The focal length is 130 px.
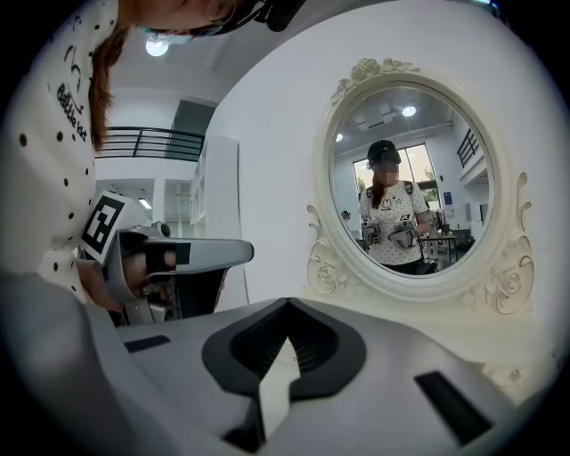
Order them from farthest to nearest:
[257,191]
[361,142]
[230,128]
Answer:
[230,128], [257,191], [361,142]

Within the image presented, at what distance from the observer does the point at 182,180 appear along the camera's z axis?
7.903ft

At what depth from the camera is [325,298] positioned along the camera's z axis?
417 millimetres

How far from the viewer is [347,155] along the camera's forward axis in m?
0.363

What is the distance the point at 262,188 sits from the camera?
73.7 centimetres

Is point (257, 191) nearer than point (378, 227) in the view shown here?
No

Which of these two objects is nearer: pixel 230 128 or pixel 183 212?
pixel 230 128

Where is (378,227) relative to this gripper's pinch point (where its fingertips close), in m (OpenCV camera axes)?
(0.246, -0.060, 0.210)

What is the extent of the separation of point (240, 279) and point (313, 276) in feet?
2.370

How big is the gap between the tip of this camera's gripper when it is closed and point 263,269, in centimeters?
70.6

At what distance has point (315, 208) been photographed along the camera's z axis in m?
0.419

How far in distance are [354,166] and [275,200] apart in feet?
1.300

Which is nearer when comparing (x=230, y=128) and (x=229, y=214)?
(x=229, y=214)

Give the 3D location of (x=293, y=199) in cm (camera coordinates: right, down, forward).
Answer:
(2.2, -13.2, 55.9)

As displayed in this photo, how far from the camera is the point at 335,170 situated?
39.4 cm

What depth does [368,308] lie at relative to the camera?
1.028ft

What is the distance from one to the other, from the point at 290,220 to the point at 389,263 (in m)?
0.401

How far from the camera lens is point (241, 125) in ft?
3.180

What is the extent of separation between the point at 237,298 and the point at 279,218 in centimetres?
74.1

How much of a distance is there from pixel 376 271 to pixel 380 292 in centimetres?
6.1

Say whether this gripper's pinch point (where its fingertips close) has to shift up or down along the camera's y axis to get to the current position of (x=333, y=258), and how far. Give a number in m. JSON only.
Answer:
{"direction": "down", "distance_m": 0.033}

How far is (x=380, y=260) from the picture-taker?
308 millimetres

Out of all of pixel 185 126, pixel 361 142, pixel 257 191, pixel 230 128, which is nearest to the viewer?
pixel 361 142

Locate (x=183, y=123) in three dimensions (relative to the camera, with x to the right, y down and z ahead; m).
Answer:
(-2.627, -2.698, 2.345)

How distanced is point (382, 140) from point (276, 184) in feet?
1.557

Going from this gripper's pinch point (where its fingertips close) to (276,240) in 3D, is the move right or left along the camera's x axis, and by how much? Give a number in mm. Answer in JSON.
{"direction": "left", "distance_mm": 51}

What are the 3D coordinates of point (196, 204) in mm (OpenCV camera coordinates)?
(-1024, -289, 1322)
